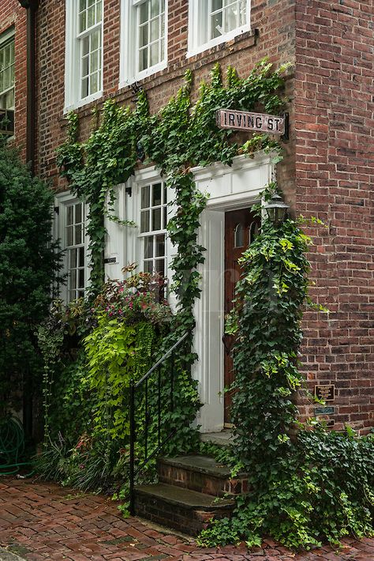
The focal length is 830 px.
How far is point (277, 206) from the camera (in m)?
7.512
